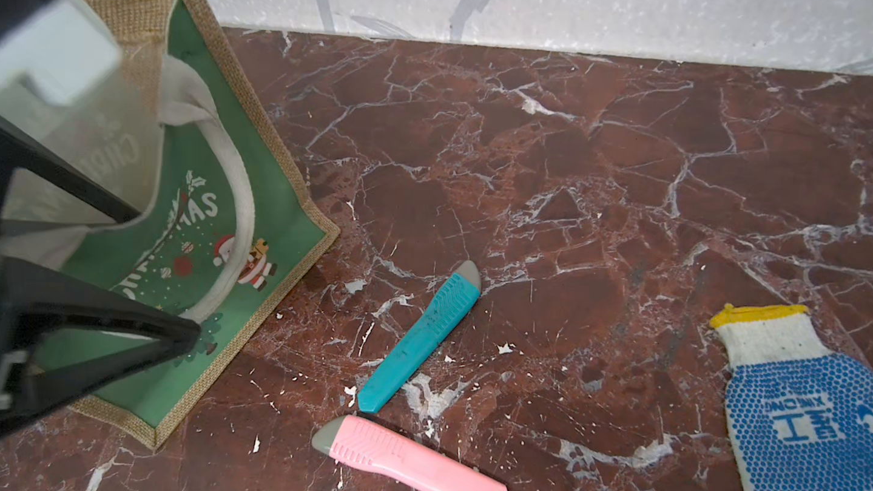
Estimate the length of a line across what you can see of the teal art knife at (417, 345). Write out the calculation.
Physical size ≈ 15.3 cm
Endpoints: (365, 411), (477, 271)
Apparent size = sqrt((477 - 365)^2 + (411 - 271)^2) = 179 px
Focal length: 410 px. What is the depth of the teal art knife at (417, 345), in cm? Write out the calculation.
Distance = focal length * physical size / apparent size = 410 * 15.3 / 179 = 35.0 cm
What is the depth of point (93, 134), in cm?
23.7
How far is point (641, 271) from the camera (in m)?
0.38
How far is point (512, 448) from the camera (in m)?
0.32
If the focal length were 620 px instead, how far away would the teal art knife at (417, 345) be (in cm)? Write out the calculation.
Distance = focal length * physical size / apparent size = 620 * 15.3 / 179 = 53.0 cm
